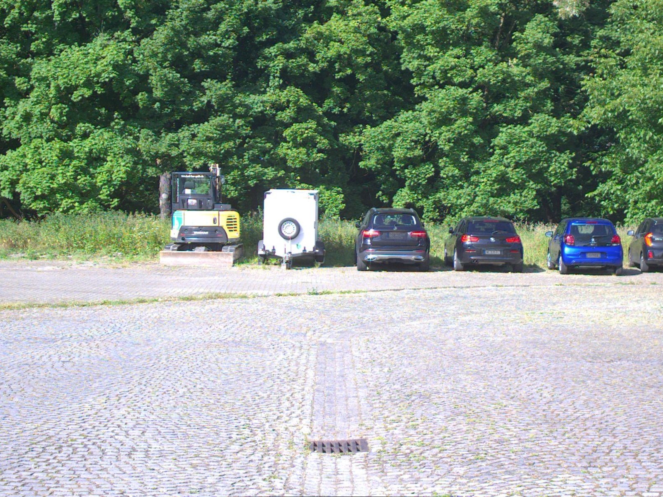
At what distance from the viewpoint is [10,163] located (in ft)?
159

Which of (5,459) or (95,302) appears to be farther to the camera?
(95,302)

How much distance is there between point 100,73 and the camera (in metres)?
47.8

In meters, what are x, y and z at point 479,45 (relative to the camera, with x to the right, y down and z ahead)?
(5.21, -7.08, 49.86)

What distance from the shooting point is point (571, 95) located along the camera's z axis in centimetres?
6056

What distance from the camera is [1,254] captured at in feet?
134

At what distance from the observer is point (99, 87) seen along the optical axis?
47.9 meters

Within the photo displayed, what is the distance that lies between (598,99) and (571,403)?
152 feet

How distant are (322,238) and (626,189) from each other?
49.3 ft

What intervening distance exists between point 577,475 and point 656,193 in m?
41.2

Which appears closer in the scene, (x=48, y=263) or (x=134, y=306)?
(x=134, y=306)

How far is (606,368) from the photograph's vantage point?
14.3 metres

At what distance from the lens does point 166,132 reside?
49227 millimetres

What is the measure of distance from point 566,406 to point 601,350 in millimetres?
4430

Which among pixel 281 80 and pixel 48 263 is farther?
pixel 281 80

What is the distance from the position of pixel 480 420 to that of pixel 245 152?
38.3 metres

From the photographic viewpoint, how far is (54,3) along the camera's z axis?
49021 mm

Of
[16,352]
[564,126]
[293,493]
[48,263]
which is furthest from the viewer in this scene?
[564,126]

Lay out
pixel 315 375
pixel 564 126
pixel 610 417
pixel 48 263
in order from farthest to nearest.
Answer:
pixel 564 126
pixel 48 263
pixel 315 375
pixel 610 417

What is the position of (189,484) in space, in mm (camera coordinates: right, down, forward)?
(-840, 1390, 8416)

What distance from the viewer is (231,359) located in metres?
15.7

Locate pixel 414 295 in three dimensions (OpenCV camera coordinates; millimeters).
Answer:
(1640, 916, 28082)

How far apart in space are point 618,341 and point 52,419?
8478 mm
